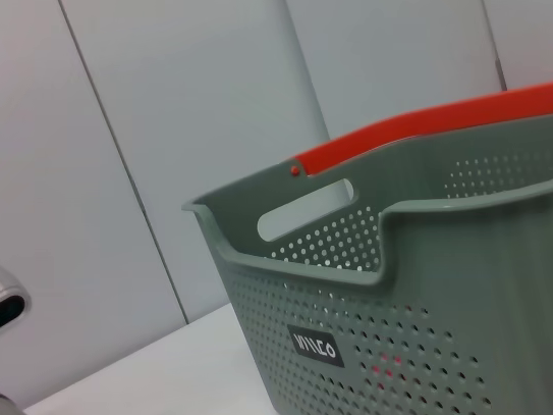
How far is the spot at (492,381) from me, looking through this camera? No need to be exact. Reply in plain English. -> From the viewpoint of this photo, the spot at (492,381) is 27 centimeters away.
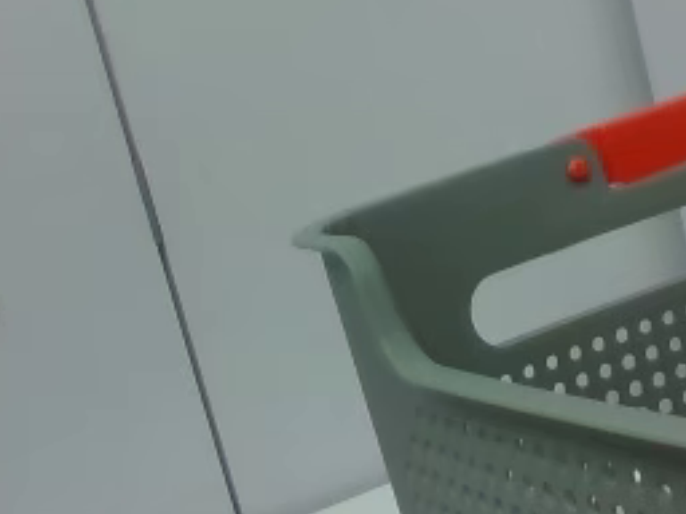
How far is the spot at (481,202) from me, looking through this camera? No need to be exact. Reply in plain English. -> From the viewpoint of this photo, the spot at (481,202) is 57 centimeters away.
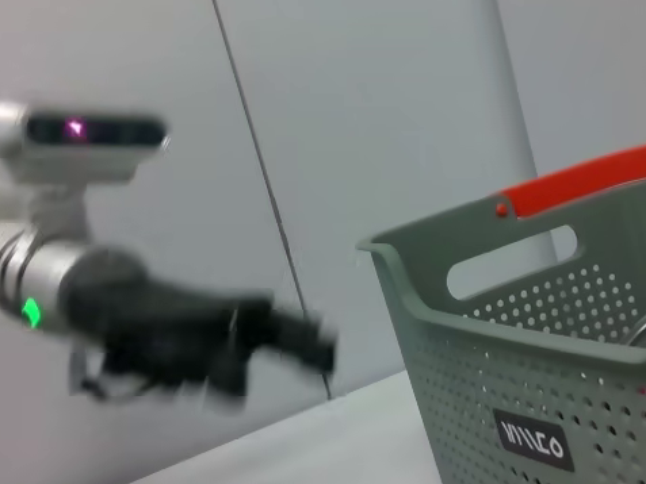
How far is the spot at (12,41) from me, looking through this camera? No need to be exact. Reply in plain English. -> From the viewpoint of this photo, the spot at (12,41) is 78 centimeters away.
